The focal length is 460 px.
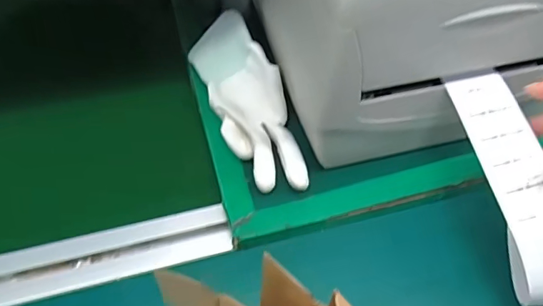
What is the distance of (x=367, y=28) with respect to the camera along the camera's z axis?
10.30 inches

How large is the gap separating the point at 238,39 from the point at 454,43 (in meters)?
0.175

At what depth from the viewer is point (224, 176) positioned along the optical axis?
355 mm

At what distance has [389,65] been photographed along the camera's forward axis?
11.43 inches

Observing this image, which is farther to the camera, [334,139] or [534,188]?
[334,139]

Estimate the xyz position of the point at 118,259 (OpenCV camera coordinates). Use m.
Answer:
(-0.113, 0.079, 0.341)

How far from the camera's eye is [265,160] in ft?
1.123

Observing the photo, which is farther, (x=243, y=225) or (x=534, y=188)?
(x=243, y=225)

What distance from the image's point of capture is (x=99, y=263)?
1.100ft

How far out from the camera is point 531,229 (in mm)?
278

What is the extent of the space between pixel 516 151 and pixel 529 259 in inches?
2.62

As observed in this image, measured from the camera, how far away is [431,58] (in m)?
0.301

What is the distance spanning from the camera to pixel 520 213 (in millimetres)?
279

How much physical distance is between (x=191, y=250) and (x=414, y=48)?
0.733 ft

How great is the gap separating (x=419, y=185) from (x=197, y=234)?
0.177 metres

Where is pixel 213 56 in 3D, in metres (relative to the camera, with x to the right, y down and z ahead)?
(-0.050, -0.083, 0.401)

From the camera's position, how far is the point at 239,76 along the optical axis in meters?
0.394

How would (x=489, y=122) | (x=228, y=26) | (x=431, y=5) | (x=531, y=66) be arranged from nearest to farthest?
1. (x=431, y=5)
2. (x=489, y=122)
3. (x=531, y=66)
4. (x=228, y=26)

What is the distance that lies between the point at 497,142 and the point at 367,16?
0.121 metres

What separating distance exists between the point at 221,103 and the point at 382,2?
15.8cm

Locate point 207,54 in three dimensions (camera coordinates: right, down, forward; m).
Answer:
(-0.055, -0.085, 0.404)

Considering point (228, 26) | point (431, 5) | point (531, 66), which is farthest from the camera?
point (228, 26)

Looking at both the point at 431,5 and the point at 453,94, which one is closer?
the point at 431,5
